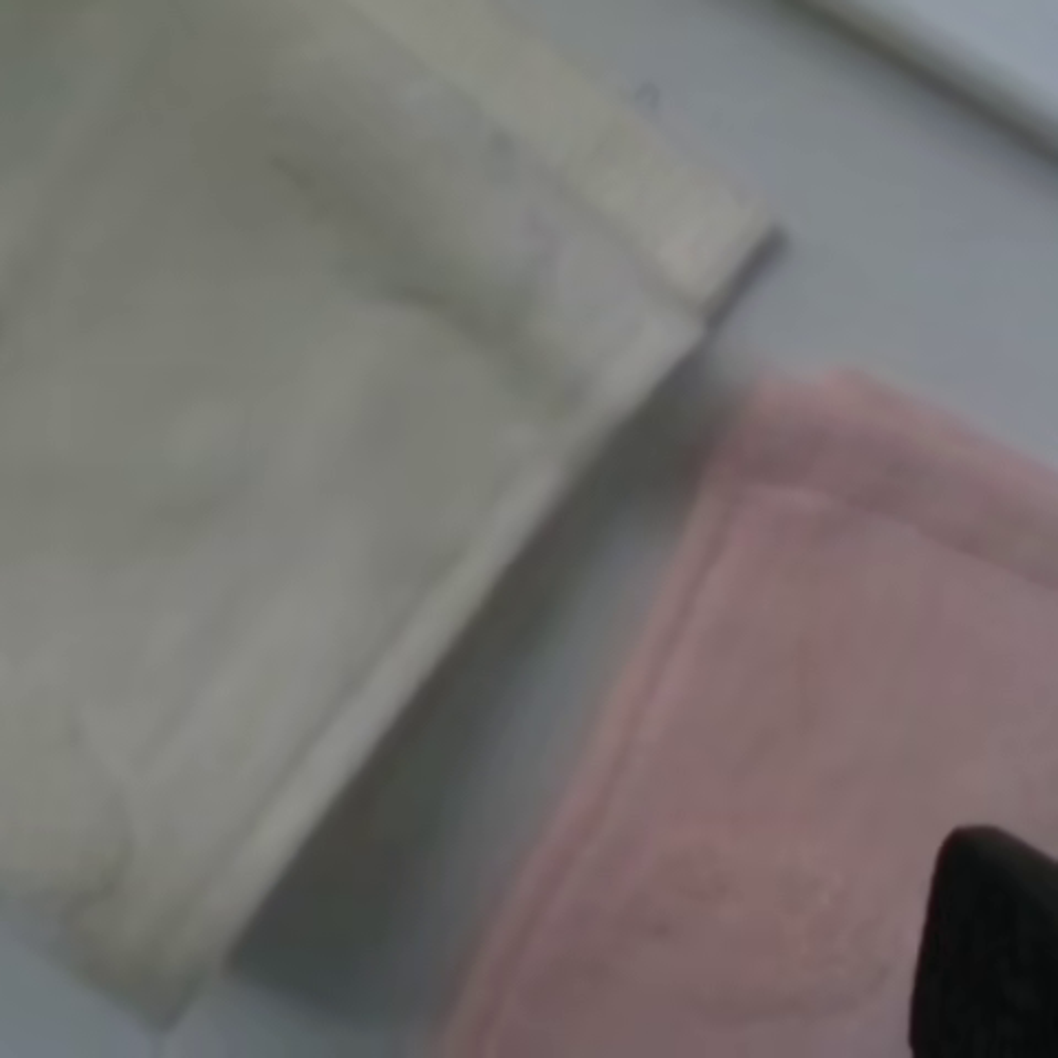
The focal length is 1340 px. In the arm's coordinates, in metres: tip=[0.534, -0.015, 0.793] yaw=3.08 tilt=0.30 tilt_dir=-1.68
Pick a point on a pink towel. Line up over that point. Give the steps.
Pink towel: pixel (834, 695)
Spot straight below the gripper: (356, 720)
Gap right in the image ≈ 0.065 m
Gap up in the image ≈ 0.002 m
Image right, in the arm's axes = (cos(yaw), sin(yaw)) = (cos(3.08), sin(3.08)) = (-0.998, 0.062)
Image up, in the arm's axes = (-sin(yaw), cos(yaw)) = (-0.062, -0.998)
Move = gap right · image right + gap up · image up = 0.065 · (-0.998, 0.062) + 0.002 · (-0.062, -0.998) = (-0.065, 0.002) m
Target = tip + move = (0.534, -0.015) + (-0.065, 0.002) = (0.469, -0.013) m
Distance to move = √((-0.065)² + 0.002²) = 0.065 m
Lined up already (within 0.02 m)? 0.065 ≥ 0.02, so no
